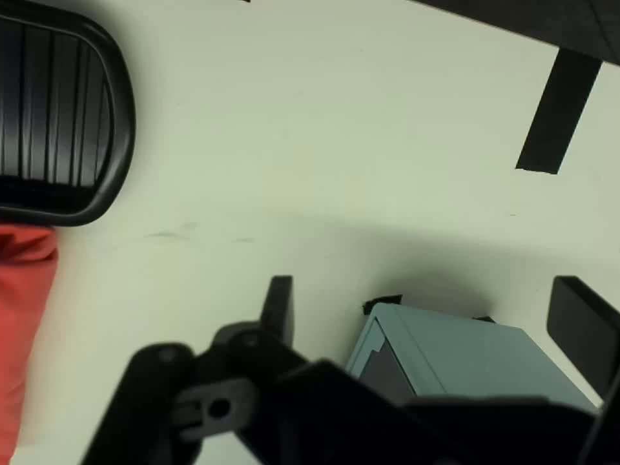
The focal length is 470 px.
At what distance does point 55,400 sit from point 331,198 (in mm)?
333

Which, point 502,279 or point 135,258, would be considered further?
point 502,279

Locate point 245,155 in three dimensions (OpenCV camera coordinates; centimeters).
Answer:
(-5.4, -6.4, 39.9)

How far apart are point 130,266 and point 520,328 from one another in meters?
0.403

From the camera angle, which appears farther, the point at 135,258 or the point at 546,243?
the point at 546,243

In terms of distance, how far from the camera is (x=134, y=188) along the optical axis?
0.394 m

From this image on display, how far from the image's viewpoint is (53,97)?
0.346 meters

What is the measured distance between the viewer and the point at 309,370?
0.315 ft

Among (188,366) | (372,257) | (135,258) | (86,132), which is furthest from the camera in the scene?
(372,257)

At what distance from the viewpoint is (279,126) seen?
0.393 meters

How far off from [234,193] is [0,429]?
27.9 cm

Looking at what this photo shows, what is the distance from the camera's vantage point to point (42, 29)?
32.5 cm

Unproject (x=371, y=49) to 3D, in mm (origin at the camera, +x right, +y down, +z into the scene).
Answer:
(50, -147, 379)

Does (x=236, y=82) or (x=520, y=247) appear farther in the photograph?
(x=520, y=247)

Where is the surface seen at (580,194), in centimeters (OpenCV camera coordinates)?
(28.1, -3.9, 48.3)

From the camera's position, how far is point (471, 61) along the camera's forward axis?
40.0 cm

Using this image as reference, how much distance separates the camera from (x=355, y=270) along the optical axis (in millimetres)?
471

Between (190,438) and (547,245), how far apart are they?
19.30 inches

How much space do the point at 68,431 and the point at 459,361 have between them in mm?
393

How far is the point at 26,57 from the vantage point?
0.332 meters

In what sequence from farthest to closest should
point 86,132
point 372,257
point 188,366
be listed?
point 372,257
point 86,132
point 188,366

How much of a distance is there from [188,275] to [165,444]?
36.4cm

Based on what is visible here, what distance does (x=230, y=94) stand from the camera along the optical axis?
0.375 meters
